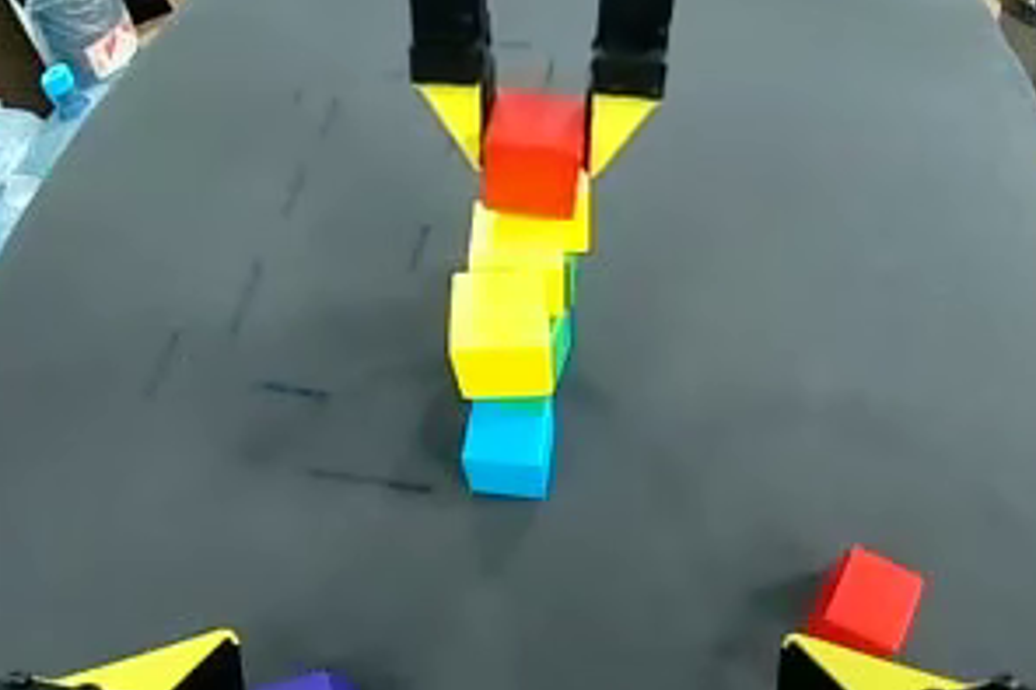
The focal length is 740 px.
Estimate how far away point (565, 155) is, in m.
0.21
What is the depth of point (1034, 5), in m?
1.30
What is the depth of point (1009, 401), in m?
0.29
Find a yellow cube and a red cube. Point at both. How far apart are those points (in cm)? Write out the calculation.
Yellow cube: pixel (498, 309), depth ~ 22.6 cm
Red cube: pixel (866, 607), depth ~ 22.3 cm
Difference across the image ~ 16.1 cm
Depth difference = 22.6 - 22.3 = 0.3 cm
Total distance = sqrt(difference across the image**2 + depth difference**2) = sqrt(16.1**2 + 0.3**2) = 16.1 cm
